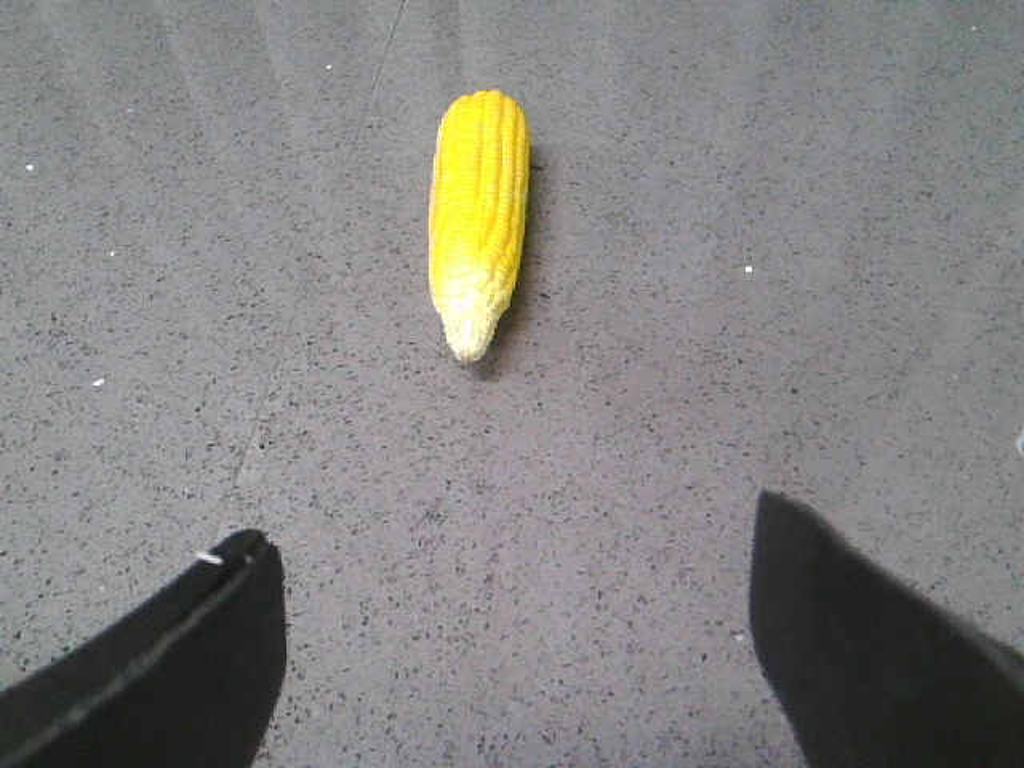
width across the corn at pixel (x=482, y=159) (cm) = 4.5
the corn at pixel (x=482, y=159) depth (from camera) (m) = 0.395
